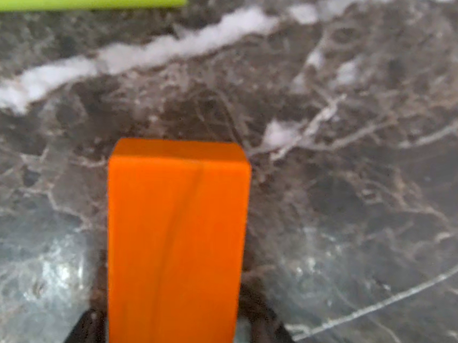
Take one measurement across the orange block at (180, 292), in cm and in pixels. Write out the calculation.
Real size ≈ 2.7 cm
Opposite edges: (108, 292), (238, 292)
Apparent size = 238 − 108 = 130 px
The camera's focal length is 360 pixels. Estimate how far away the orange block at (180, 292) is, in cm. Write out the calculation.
Distance = focal length × real size / apparent size = 360 × 2.7 / 130 = 7.5 cm
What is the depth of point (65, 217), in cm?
8.8
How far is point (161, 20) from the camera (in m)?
0.076
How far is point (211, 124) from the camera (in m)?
0.082
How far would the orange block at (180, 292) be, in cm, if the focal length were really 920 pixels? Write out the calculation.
Distance = focal length × real size / apparent size = 920 × 2.7 / 130 = 19.1 cm
